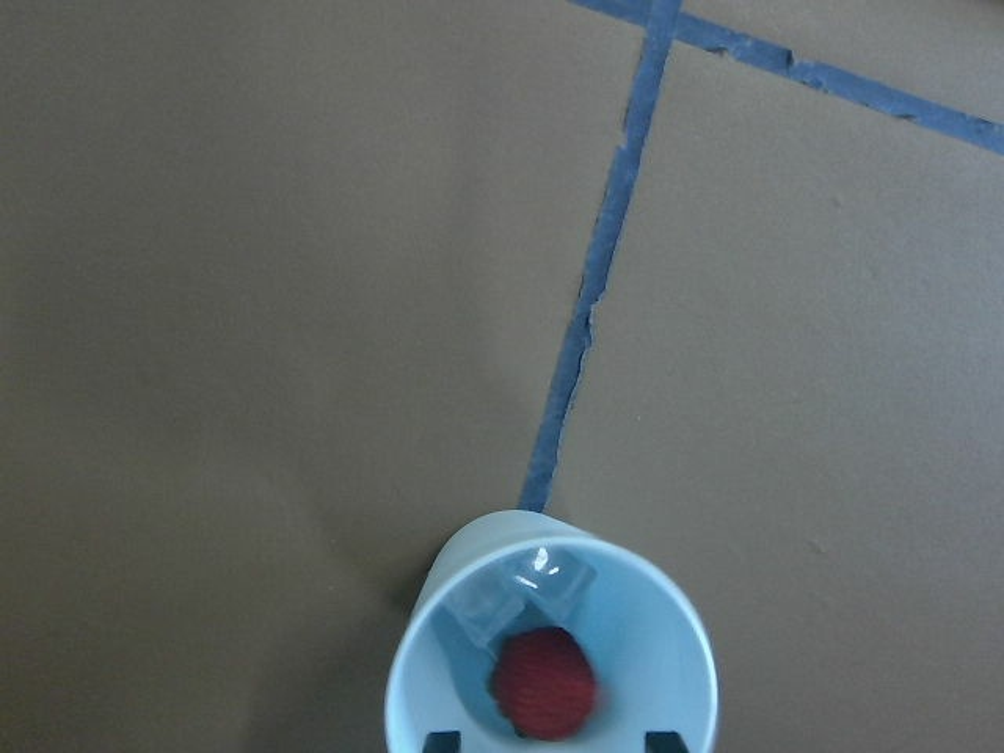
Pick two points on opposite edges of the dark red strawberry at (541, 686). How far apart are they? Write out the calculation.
True span ~ 3.0 cm
Edge pixels: (502, 709), (587, 661)
Span in the image = sqrt((587 - 502)**2 + (709 - 661)**2) = 98 px
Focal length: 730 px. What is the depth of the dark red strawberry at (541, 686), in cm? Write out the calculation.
Distance = focal length * true span / span in the image = 730 * 3.0 / 98 = 22.3 cm
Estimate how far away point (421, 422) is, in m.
0.243
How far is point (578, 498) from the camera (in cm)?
25.2
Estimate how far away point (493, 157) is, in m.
0.244
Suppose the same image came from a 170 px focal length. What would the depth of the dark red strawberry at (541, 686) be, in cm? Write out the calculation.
Distance = focal length * true span / span in the image = 170 * 3.0 / 98 = 5.2 cm
